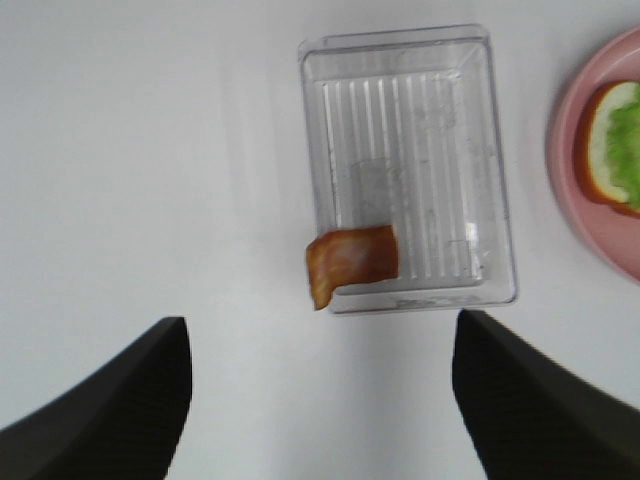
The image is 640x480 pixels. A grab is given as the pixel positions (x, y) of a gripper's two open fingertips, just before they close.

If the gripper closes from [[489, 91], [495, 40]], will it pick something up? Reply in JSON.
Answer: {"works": false, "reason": "finger_hits_object"}

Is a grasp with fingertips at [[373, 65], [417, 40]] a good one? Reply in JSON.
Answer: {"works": false, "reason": "too_narrow"}

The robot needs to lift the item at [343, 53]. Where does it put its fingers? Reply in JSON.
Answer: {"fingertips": [[391, 77], [400, 28]]}

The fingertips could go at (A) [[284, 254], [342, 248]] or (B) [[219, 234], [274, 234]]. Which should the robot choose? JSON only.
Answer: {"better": "A", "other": "misses"}

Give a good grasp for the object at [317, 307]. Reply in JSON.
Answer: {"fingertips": [[292, 275], [338, 269]]}

